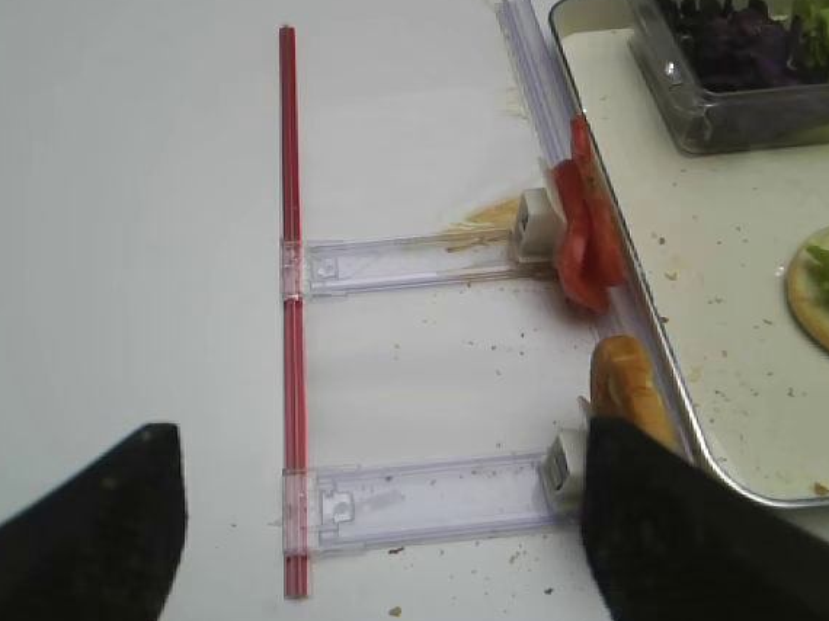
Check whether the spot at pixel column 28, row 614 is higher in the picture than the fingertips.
No.
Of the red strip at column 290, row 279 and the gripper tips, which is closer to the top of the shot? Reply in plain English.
The red strip at column 290, row 279 is closer to the top edge than the gripper tips.
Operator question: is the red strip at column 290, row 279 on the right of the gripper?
No
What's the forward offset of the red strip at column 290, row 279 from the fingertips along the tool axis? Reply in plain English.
Looking down the gripper's axis, the fingertips are behind the red strip at column 290, row 279 by 0.282 metres.
